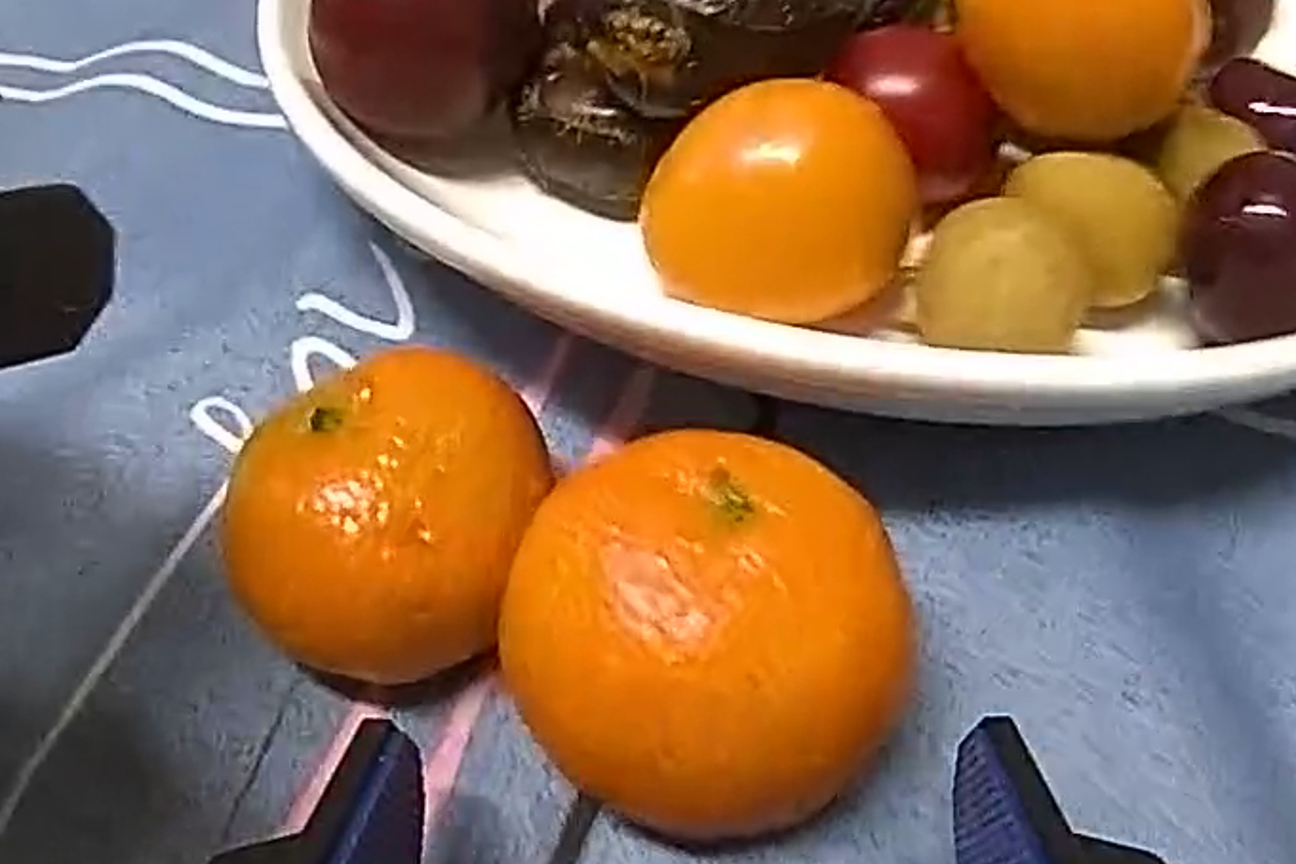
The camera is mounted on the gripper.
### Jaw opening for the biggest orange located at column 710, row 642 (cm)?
4.3 centimeters

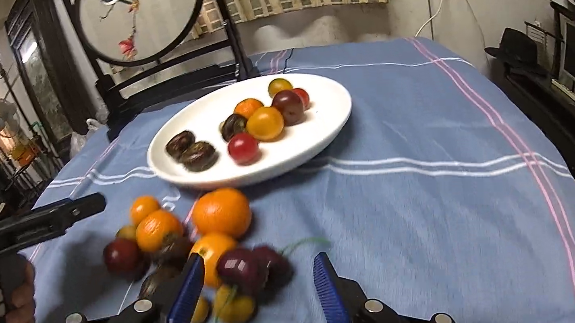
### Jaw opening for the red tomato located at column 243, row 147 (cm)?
3.1 centimeters

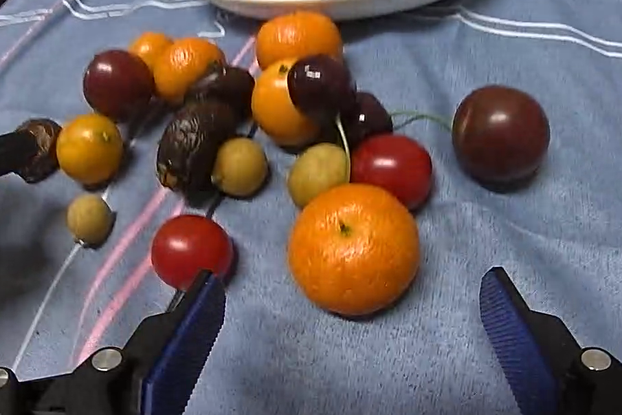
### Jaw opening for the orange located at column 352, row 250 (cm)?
4.2 centimeters

